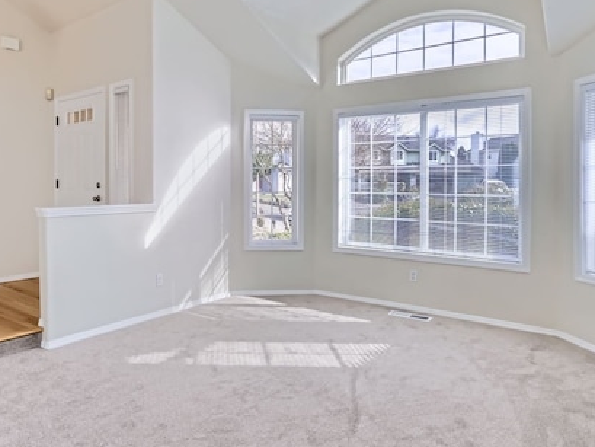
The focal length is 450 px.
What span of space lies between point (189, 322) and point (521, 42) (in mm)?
3924

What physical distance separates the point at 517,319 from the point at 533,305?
19 centimetres

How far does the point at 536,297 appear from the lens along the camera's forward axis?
4.27 m

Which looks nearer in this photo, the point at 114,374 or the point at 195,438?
the point at 195,438

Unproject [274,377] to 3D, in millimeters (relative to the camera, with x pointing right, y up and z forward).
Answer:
(-169, -1014, 3090)

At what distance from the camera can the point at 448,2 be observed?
443 cm

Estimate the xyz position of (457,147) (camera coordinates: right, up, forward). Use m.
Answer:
(1.53, 0.75, 4.54)

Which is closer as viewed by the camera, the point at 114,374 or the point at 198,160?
the point at 114,374

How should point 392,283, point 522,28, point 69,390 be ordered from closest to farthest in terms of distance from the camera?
point 69,390
point 522,28
point 392,283

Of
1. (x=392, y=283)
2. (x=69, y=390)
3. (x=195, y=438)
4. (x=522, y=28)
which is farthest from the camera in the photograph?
(x=392, y=283)

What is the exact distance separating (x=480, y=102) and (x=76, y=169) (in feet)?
14.1

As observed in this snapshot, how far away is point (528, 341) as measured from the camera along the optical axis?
402 cm

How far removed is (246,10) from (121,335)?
3166 millimetres

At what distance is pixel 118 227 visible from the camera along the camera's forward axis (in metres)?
3.88

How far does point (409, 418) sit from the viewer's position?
265cm

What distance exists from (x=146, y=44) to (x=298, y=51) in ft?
5.30

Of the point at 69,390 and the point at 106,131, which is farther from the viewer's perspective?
the point at 106,131

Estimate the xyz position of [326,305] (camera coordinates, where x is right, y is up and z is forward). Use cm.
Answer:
(28, -85, 493)

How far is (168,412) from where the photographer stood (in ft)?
8.43

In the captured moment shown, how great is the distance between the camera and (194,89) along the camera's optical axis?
459 centimetres

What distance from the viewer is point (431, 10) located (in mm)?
4515

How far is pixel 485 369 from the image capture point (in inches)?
134

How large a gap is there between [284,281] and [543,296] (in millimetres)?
2523
